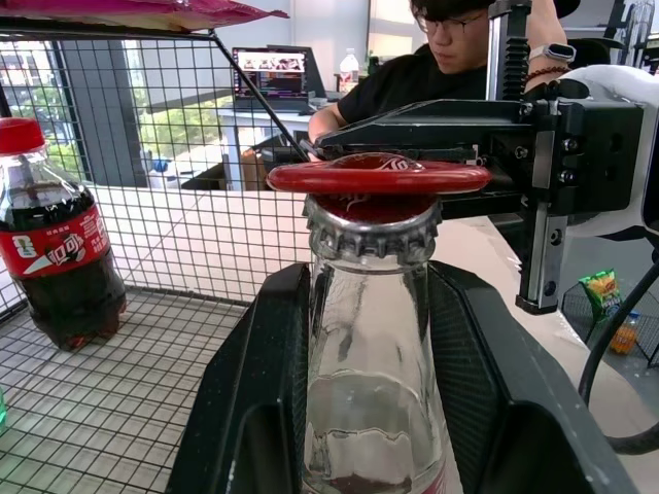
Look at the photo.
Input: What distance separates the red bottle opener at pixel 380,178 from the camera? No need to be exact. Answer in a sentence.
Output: The depth is 3 inches.
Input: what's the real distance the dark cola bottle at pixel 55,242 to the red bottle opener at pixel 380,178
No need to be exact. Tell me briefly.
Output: Close to 10 inches.
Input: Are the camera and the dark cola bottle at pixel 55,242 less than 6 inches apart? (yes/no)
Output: no
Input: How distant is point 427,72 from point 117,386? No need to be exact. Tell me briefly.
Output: About 34 inches apart.
